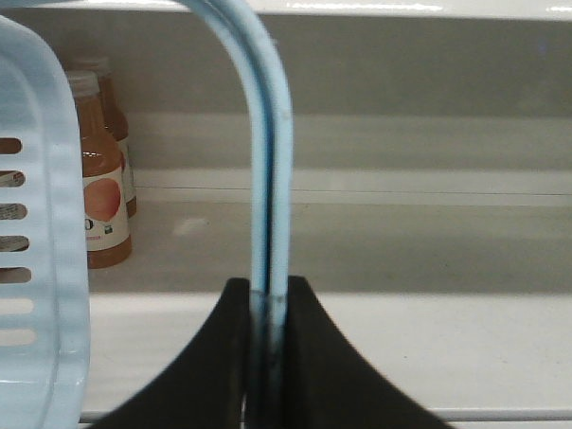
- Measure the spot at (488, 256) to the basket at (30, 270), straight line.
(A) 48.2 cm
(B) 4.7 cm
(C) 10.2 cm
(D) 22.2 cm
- (A)
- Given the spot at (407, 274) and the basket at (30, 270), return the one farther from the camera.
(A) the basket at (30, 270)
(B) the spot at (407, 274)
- (B)
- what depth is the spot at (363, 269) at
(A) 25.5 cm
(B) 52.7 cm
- (B)
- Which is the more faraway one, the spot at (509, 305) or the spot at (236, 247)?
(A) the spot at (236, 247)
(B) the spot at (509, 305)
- (A)
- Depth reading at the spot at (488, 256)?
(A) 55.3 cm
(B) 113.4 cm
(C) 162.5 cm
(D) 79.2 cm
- (A)
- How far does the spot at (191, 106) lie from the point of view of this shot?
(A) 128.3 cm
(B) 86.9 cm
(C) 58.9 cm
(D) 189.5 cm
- (C)
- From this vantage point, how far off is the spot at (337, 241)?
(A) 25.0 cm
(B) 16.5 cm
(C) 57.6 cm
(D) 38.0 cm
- (C)
